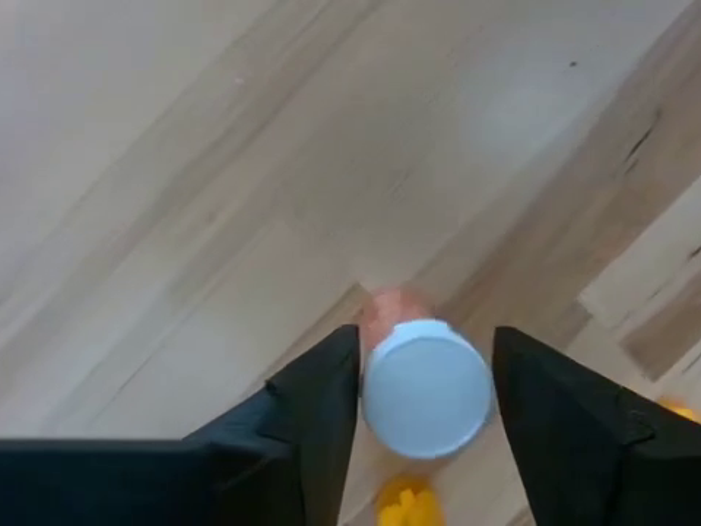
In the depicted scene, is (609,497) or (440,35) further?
(440,35)

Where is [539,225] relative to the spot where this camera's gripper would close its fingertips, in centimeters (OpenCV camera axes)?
(4.2, -3.2, 4.3)

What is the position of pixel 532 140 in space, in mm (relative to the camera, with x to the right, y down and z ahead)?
(58, -39, 147)

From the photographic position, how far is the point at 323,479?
0.229 feet

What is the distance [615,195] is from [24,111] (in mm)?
185

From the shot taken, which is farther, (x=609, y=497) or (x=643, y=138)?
(x=643, y=138)

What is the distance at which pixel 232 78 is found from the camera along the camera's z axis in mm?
145

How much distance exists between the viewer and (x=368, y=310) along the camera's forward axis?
15.4cm

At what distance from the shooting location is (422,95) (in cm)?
14.5

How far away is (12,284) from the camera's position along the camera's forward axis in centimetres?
15.5

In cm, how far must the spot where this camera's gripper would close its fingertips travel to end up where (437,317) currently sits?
4.8

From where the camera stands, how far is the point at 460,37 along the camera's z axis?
0.469 ft

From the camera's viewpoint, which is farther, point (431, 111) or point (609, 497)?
point (431, 111)

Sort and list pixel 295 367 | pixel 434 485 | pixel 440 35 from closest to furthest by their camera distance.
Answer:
pixel 295 367
pixel 440 35
pixel 434 485

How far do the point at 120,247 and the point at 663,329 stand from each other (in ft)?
0.598

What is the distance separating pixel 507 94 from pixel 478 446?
118 millimetres

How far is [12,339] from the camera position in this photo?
0.515 feet

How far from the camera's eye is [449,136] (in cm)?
14.7

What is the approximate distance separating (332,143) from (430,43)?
4.3 centimetres

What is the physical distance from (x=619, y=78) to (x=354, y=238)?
0.100 m

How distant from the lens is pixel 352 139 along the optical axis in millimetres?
148

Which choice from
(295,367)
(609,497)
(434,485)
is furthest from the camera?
(434,485)

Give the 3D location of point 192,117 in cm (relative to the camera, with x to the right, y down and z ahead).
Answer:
(-4.7, -4.4, 14.7)

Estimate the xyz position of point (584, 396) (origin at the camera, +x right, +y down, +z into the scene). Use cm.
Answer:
(3.5, 2.0, 6.8)

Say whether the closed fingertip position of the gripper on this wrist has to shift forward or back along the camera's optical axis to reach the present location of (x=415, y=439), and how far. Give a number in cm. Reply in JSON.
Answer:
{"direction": "back", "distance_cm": 2.3}

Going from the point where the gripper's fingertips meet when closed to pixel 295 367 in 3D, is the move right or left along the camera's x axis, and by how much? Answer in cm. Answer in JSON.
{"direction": "left", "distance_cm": 2.9}

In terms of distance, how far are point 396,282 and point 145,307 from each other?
80 millimetres
